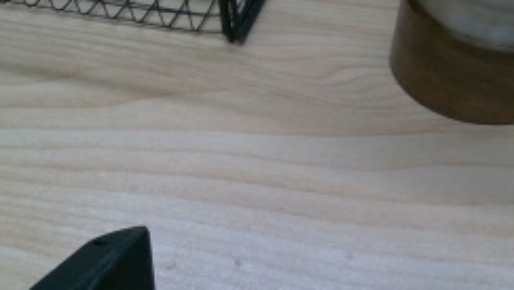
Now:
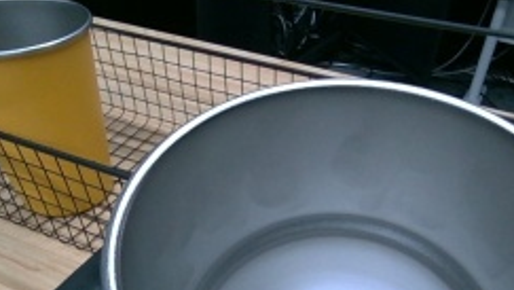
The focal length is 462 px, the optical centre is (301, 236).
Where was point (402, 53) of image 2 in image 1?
out of view
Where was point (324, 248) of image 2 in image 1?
out of view
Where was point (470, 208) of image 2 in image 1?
out of view
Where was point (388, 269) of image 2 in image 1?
out of view
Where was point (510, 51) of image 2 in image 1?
out of view
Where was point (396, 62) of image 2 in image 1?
out of view
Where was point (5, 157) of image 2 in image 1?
out of view
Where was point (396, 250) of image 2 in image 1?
out of view
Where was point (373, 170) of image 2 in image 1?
out of view
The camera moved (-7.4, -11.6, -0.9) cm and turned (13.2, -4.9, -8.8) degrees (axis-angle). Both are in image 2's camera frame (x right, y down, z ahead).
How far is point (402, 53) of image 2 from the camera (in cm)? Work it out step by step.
In image 1: out of view, so can't triangulate
Depth: about 164.3 cm
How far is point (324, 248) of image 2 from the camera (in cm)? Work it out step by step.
In image 1: out of view, so can't triangulate
Depth: about 11.5 cm
